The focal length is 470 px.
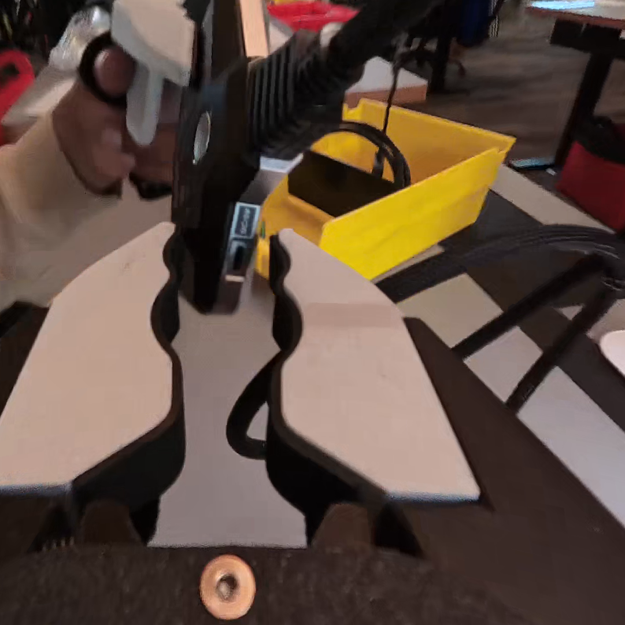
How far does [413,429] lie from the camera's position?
7.8 centimetres

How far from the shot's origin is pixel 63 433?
0.216ft

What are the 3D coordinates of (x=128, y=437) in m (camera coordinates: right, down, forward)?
(-0.028, 0.018, 0.067)

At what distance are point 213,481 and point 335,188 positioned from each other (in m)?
0.354

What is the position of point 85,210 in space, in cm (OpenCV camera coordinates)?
(-15.9, -7.2, 29.4)

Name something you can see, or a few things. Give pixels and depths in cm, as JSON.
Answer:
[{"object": "yellow bin", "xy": [396, 204], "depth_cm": 42.5}]

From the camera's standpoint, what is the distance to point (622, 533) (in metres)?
0.300

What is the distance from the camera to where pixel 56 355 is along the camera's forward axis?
77 millimetres

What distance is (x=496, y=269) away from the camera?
517 millimetres

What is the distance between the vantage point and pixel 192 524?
29.1 centimetres

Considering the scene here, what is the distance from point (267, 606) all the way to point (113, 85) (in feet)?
0.628

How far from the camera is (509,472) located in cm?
7.5

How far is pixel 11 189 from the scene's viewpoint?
0.888 ft
